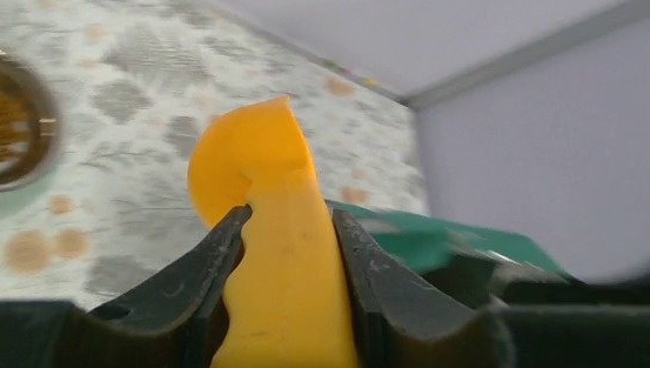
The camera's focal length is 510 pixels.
(1) depth from camera for the spot at pixel [174, 85]
Solution: Estimated at 627 mm.
(2) Please identify which of the spot at pixel [562, 300] and the spot at pixel [168, 220] is nearest the camera.
Solution: The spot at pixel [562, 300] is in front.
(3) Is the spot at pixel [143, 294] more distant from the camera than 100 mm? Reply YES or NO.
Solution: NO
(4) Which of the spot at pixel [151, 253] and the spot at pixel [431, 62] is the camera farther from?
Solution: That's the spot at pixel [431, 62].
(5) How far off is the spot at pixel [602, 252] from whoever took this picture?
Solution: Maybe 835 mm.
(6) what's the real distance the spot at pixel [143, 294] to the spot at pixel [168, 220]
Solution: approx 510 mm
